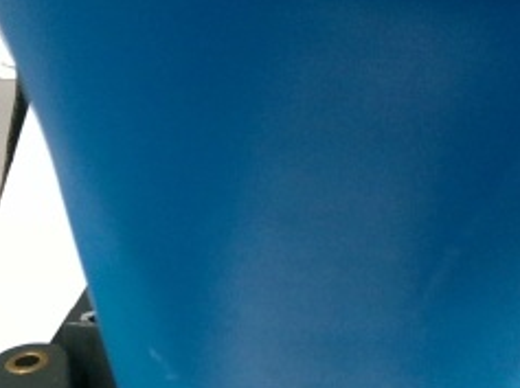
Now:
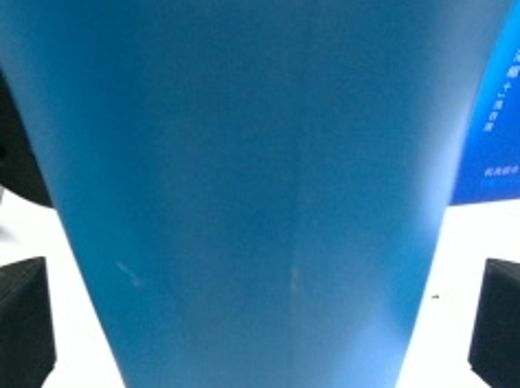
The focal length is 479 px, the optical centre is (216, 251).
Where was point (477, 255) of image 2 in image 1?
hidden
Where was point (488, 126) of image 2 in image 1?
out of view
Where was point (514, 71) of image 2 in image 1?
out of view
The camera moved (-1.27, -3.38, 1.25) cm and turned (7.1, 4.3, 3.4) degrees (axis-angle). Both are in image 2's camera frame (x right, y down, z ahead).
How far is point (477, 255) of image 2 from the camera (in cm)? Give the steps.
Match in image 1: hidden, so can't triangulate
Depth ≈ 30.2 cm
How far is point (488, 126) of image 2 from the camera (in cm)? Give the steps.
Match in image 1: out of view, so can't triangulate
Depth ≈ 30.1 cm
